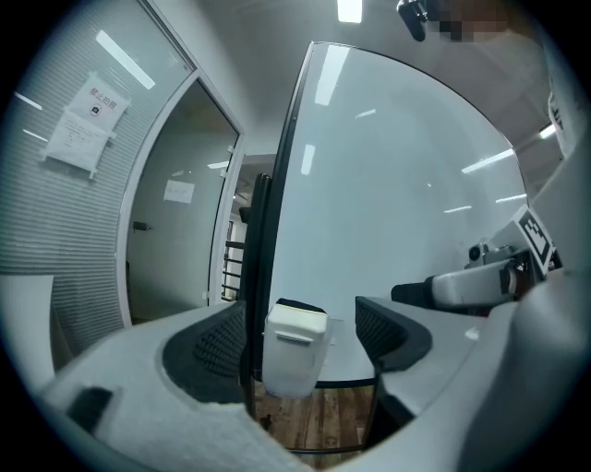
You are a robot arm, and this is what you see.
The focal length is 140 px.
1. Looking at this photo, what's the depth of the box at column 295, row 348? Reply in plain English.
Relative to the camera, the box at column 295, row 348 sits at a depth of 10.4 centimeters.
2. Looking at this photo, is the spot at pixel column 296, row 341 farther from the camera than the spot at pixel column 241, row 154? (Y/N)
N.
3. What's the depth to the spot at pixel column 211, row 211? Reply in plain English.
In this image, the depth of the spot at pixel column 211, row 211 is roughly 134.8 centimeters.
